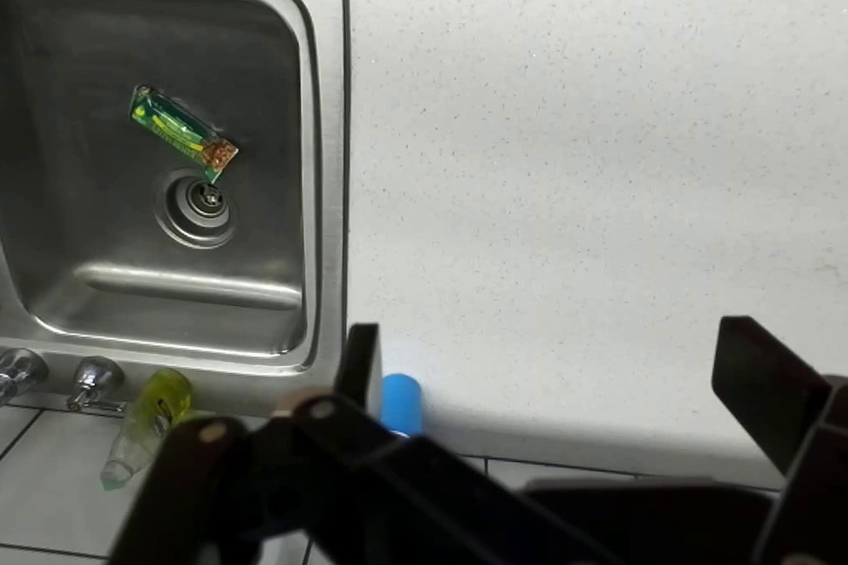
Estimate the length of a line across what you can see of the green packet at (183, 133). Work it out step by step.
Physical size ≈ 13.6 cm
Endpoints: (133, 93), (225, 166)
Apparent size = √((225 - 133)² + (166 - 93)²) = 117 px
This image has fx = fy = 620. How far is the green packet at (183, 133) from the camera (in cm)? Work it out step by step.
Distance = focal length · physical size / apparent size = 620 · 13.6 / 117 = 72.1 cm
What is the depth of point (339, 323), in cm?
74.2
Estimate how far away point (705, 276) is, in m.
0.682
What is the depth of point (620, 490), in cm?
9.4
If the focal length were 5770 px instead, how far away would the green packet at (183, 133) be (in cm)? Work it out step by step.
Distance = focal length · physical size / apparent size = 5770 · 13.6 / 117 = 670.7 cm
